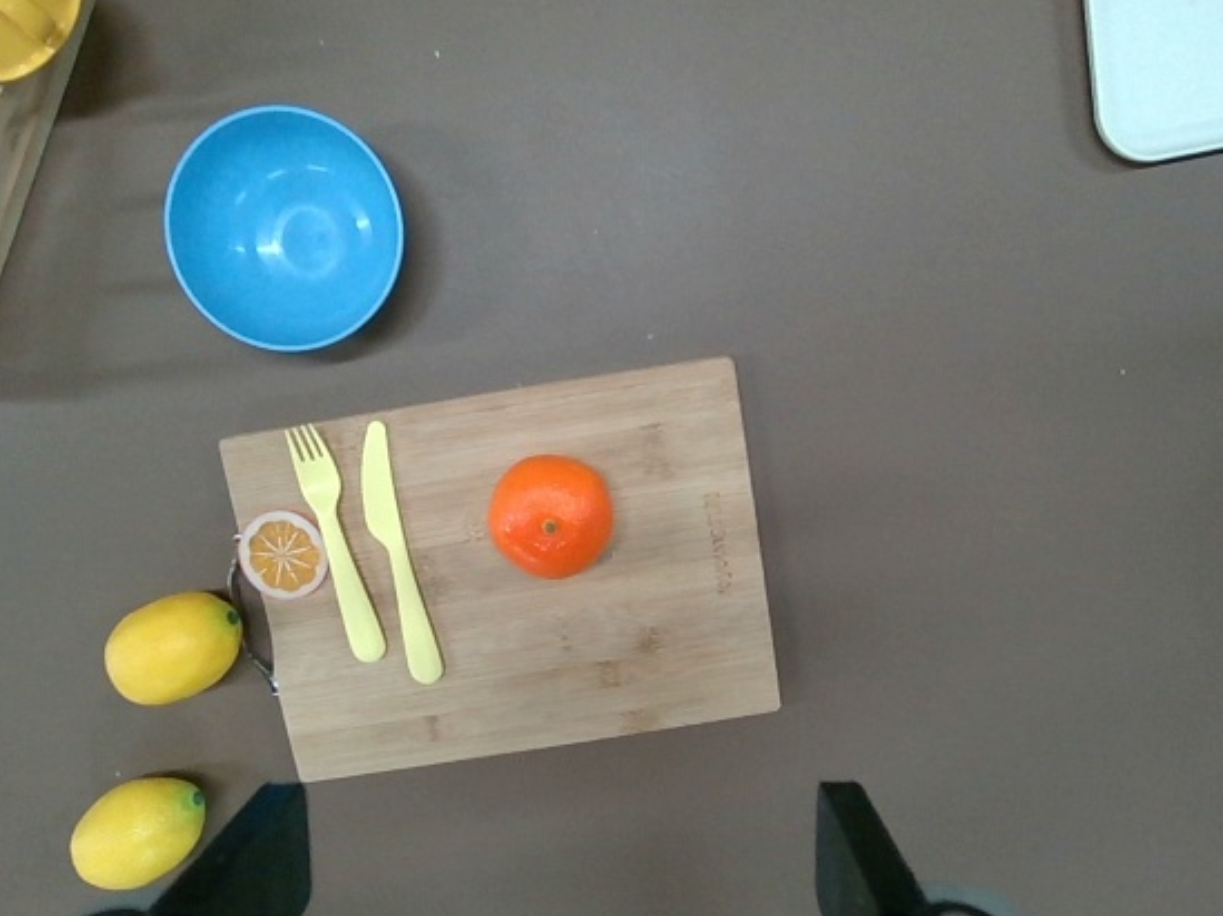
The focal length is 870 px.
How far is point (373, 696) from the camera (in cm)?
57.2
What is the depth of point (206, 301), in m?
0.49
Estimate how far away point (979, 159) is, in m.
0.53
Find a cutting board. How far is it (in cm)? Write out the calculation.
Location: (644, 642)
Endpoints: (265, 608), (756, 533)
Span in the image = √((756 − 265)² + (608 − 533)²) = 497 px
Actual span ≈ 32.3 cm
Depth = focal length × actual span ÷ span in the image = 870 × 32.3 ÷ 497 = 56.5 cm
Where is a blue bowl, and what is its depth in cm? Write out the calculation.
Location: (284, 221)
Endpoints: (284, 105), (284, 351)
Span in the image = 351 − 105 = 246 px
Actual span ≈ 13.5 cm
Depth = focal length × actual span ÷ span in the image = 870 × 13.5 ÷ 246 = 47.7 cm
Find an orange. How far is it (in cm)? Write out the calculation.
Location: (551, 509)
Endpoints: (532, 574), (571, 457)
Span in the image = √((571 − 532)² + (574 − 457)²) = 123 px
Actual span ≈ 7.2 cm
Depth = focal length × actual span ÷ span in the image = 870 × 7.2 ÷ 123 = 50.9 cm
